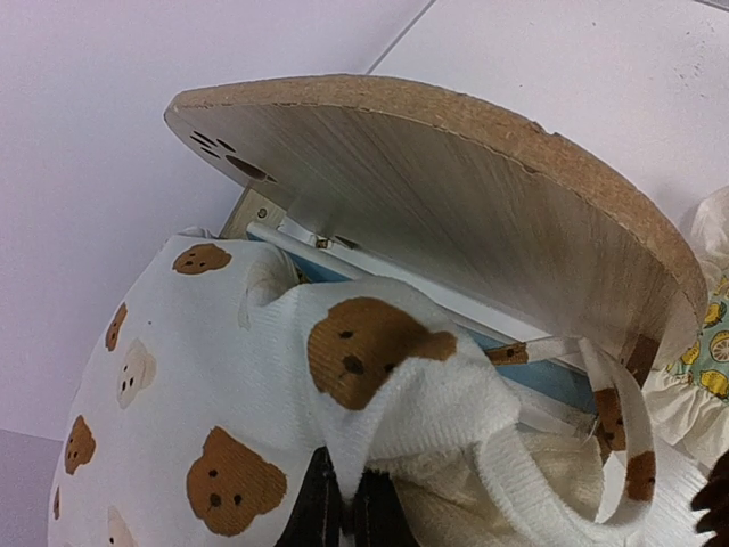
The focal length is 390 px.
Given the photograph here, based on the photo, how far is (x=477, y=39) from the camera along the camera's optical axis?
1.452ft

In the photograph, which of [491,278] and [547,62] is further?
[547,62]

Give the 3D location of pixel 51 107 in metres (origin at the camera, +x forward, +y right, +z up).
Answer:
(0.332, -0.352, 0.186)

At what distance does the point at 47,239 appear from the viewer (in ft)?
1.31

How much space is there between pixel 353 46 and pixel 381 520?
0.61 m

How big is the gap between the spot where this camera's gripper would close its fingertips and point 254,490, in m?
0.04

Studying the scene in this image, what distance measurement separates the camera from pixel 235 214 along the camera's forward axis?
0.37 meters

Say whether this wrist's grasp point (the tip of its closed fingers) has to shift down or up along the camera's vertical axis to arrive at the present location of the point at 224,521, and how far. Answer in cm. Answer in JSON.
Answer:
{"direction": "down", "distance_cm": 3.6}

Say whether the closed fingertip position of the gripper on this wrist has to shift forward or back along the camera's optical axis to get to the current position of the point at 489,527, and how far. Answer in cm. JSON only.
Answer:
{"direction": "back", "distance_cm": 2.2}

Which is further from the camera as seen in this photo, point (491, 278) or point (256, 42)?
point (256, 42)

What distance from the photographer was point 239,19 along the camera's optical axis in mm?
416

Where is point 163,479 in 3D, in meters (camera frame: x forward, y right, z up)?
(0.134, -0.081, -0.090)

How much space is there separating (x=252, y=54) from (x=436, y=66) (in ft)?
0.81

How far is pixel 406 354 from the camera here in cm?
8.7

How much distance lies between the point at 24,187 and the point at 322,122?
45.7 cm

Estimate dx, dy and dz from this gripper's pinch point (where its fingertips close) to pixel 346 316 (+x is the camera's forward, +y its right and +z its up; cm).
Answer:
(1.4, -0.2, 3.9)

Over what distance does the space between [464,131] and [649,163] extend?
311 millimetres

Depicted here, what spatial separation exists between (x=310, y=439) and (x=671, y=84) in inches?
17.60

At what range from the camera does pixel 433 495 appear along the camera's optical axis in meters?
0.08

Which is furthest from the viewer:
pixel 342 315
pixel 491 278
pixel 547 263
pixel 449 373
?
pixel 491 278

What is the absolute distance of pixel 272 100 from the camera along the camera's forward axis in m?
0.13

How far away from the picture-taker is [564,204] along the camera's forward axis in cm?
9.0

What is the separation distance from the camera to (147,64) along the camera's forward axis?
1.245 feet

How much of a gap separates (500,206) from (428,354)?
0.186 ft

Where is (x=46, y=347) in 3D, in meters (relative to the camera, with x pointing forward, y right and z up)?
(0.456, -0.469, -0.122)

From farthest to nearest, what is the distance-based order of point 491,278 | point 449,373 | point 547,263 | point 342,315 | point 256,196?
point 256,196, point 491,278, point 547,263, point 342,315, point 449,373

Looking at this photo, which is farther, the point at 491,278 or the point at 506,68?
the point at 506,68
